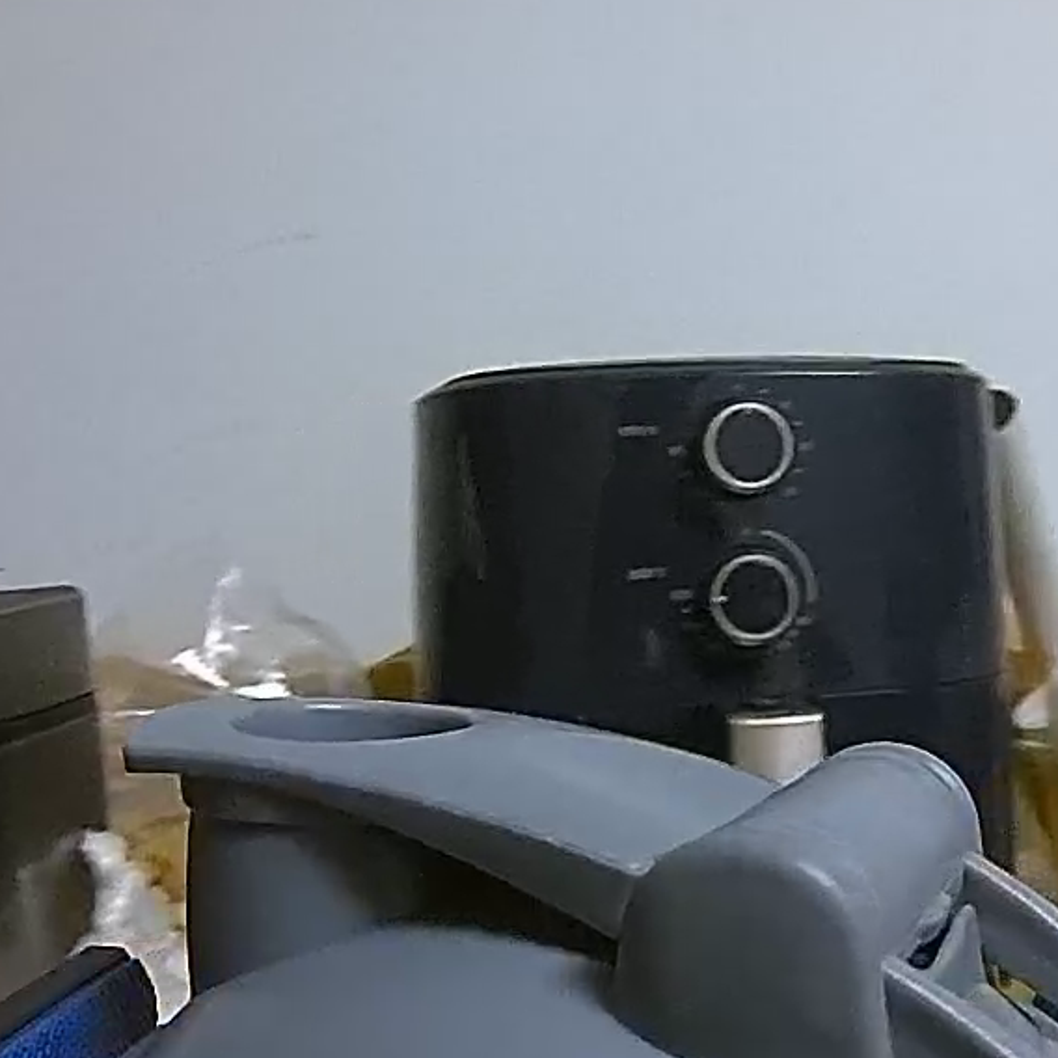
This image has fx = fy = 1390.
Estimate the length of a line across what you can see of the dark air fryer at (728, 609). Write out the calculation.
Real size: about 24.4 cm
Opposite edges: (418, 609), (999, 609)
Size in the image = 999 - 418 = 581 px
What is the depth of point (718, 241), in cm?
95.5
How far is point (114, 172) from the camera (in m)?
0.920
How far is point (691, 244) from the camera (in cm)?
95.4
